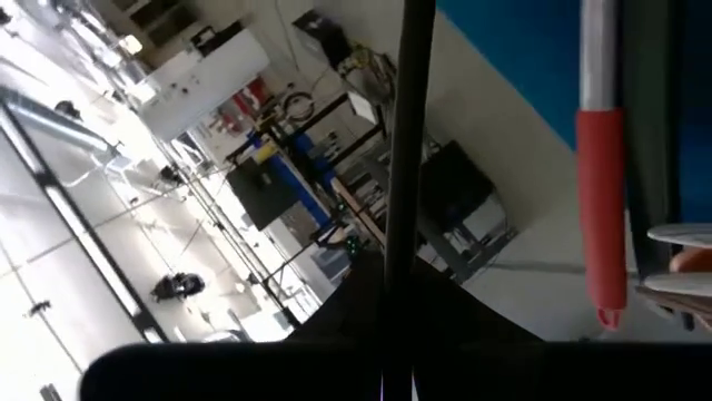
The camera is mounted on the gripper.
Checking: how far is the spot at column 260, row 130 from the red handle at pixel column 602, row 212?
1) 14.12 meters
2) 3.11 meters
3) 6.63 meters
-> 2
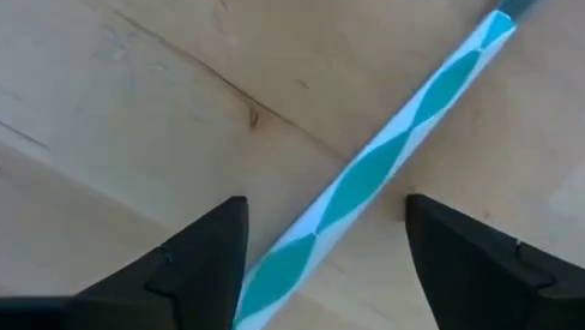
Checking: how far is the spot at column 421, row 213 from the spot at column 247, row 235?
1) 0.17 meters
2) 0.04 meters
3) 0.09 meters
-> 2
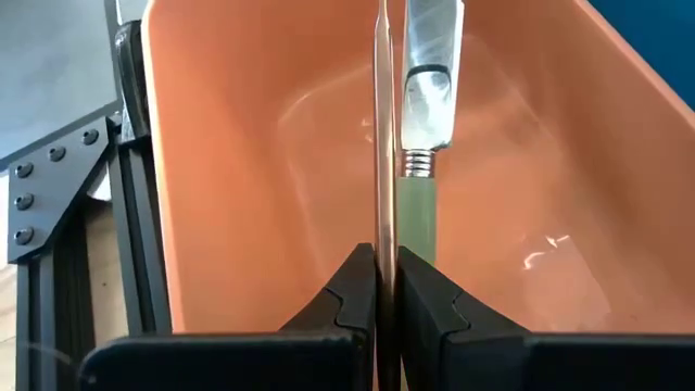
Checking: how far is the knife at pixel column 427, row 98 from the orange tray at pixel column 240, row 163?
1) 0.26 meters
2) 0.14 meters
3) 0.48 meters
4) 0.08 meters
-> 4
